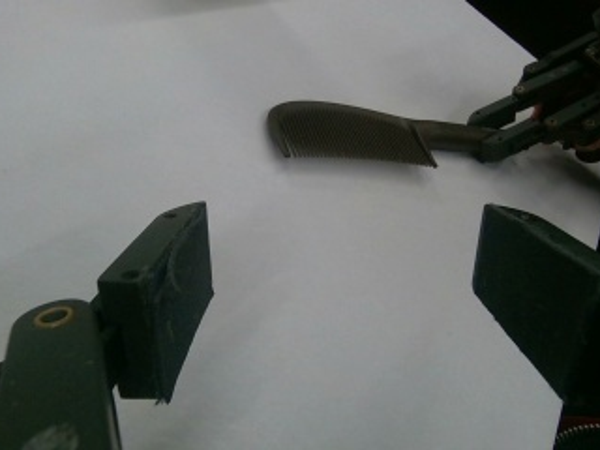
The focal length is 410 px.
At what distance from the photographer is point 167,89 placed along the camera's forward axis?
0.216m

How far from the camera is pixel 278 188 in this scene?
0.688 ft

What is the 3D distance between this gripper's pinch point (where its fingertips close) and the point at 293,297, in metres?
0.075

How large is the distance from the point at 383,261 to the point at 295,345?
0.071 meters

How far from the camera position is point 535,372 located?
21.4 cm

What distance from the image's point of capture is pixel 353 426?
6.25 inches

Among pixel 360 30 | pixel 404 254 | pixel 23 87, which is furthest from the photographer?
pixel 360 30

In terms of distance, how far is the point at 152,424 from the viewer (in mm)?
132

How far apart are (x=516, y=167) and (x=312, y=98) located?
18.2 cm

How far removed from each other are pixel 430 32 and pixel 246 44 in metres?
0.226

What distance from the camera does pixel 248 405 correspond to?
0.147m

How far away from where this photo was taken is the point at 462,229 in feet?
0.832

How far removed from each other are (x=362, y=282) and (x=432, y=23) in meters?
0.340

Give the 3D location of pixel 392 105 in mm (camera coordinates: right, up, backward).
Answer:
(69, 88, -301)

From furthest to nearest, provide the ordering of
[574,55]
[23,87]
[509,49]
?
[509,49]
[574,55]
[23,87]

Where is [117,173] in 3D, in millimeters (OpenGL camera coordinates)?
(-79, 22, -176)

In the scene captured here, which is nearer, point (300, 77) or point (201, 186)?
point (201, 186)

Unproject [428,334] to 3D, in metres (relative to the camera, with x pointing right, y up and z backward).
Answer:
(0.063, -0.054, -0.198)

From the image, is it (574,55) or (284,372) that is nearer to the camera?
(284,372)

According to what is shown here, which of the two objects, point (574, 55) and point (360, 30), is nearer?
point (574, 55)

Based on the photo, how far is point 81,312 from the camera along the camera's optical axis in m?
0.065

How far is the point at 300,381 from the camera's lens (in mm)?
160

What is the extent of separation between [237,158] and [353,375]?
0.388 feet

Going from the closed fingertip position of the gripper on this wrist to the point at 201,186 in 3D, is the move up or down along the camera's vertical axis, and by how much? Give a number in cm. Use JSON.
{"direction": "up", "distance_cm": 2.0}

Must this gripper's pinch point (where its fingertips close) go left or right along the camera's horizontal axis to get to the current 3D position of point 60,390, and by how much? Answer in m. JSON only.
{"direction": "left", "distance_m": 0.039}

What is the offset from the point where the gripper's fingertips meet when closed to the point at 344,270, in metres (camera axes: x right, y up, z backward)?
(0.011, -0.020, -0.087)

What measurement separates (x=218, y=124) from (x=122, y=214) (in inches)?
2.99
